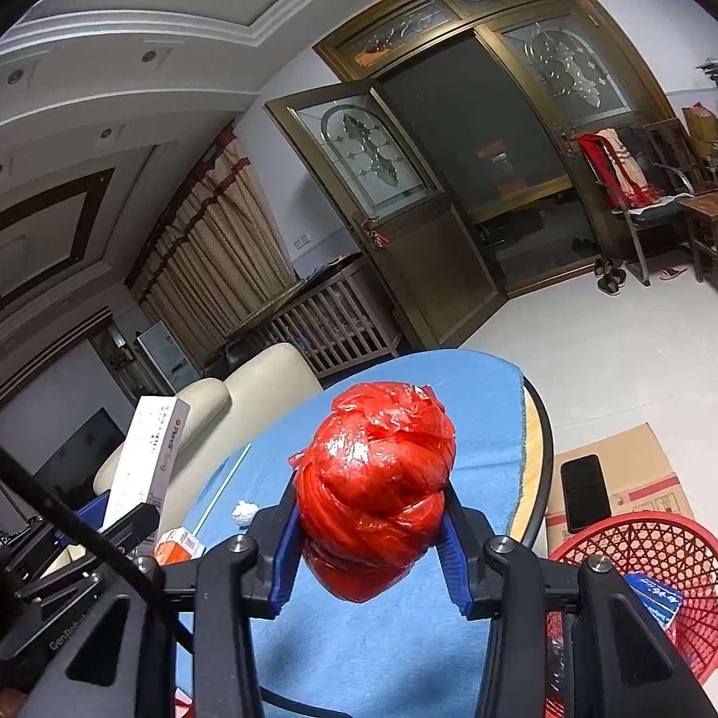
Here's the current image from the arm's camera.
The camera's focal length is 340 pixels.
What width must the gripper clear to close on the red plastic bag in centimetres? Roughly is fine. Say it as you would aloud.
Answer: five centimetres
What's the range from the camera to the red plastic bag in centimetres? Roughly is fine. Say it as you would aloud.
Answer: nine centimetres
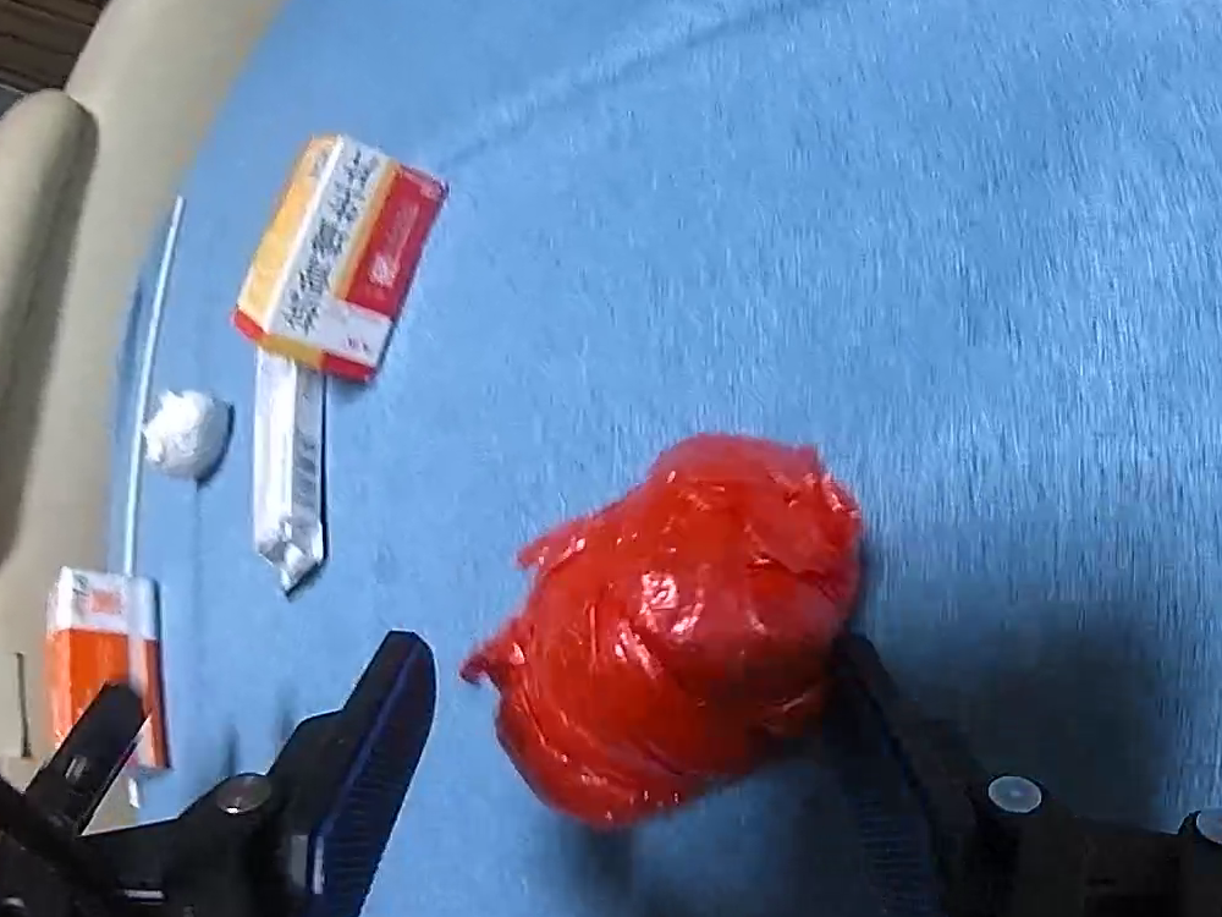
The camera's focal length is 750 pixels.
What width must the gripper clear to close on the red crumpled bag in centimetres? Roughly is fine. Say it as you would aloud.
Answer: five centimetres
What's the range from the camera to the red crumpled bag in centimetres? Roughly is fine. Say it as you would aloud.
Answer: eleven centimetres
